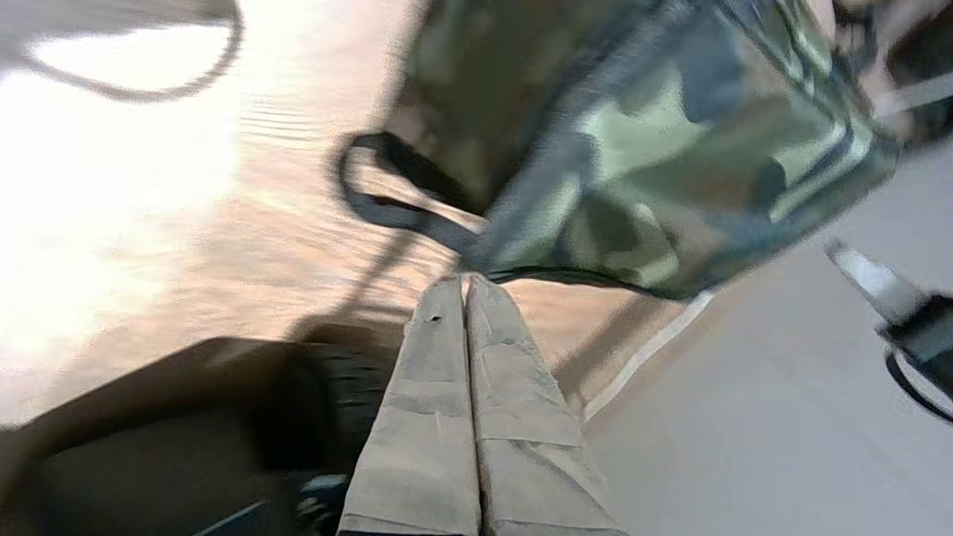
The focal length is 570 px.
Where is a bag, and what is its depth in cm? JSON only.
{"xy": [654, 138], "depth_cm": 33.0}
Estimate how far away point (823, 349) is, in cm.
82.6
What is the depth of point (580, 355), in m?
0.880
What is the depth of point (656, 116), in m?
0.314
